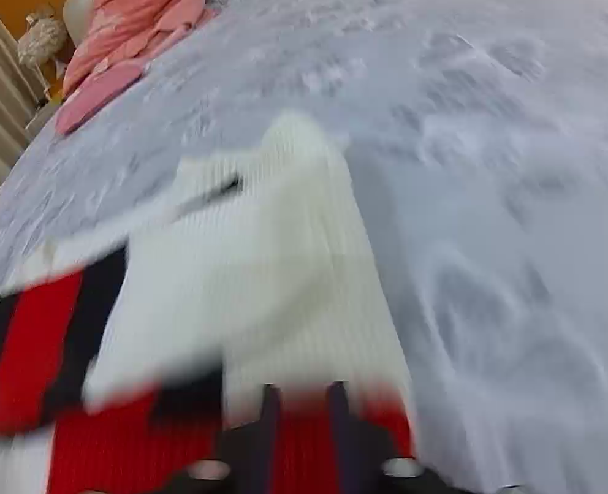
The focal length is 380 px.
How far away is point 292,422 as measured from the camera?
0.482ft

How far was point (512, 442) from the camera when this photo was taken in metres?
0.121

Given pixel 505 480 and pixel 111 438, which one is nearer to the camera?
pixel 505 480

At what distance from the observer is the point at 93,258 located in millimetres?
311

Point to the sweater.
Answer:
[239, 272]

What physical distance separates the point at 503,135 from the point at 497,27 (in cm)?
24.9

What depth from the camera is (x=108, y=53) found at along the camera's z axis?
95.5 cm

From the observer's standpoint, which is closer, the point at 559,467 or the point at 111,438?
the point at 559,467

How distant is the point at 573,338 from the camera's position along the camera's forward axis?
0.450ft

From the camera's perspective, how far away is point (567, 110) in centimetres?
23.3

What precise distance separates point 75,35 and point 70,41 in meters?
0.326

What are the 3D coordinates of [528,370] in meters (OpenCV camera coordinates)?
(0.098, 0.050, 0.138)

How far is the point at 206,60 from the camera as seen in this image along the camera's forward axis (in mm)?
605

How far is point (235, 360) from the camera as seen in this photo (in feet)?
0.578

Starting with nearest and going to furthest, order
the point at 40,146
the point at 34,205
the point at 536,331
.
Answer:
the point at 536,331
the point at 34,205
the point at 40,146

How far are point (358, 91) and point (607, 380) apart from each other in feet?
0.997

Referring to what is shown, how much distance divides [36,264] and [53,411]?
9.02 inches

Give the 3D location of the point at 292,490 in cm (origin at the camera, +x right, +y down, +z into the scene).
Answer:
(-0.4, 9.5, 12.8)
